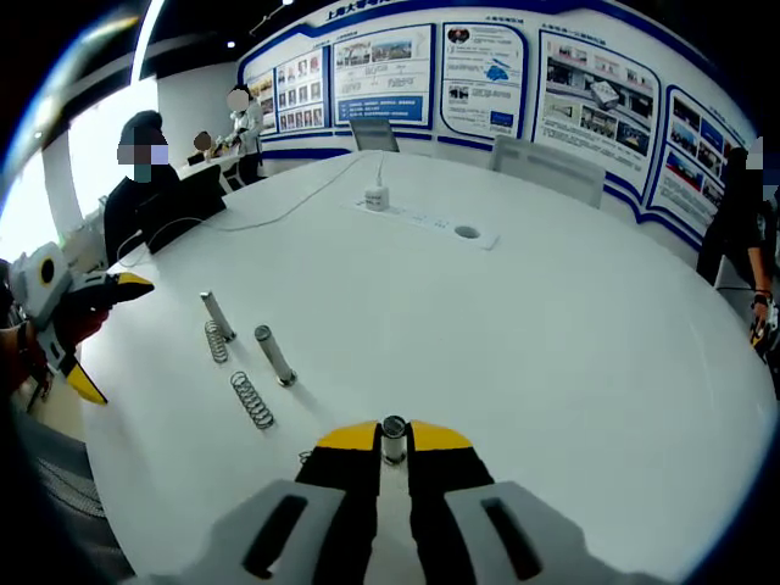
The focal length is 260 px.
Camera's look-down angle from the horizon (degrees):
40
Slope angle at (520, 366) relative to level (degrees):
0
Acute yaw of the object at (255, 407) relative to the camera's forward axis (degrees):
47
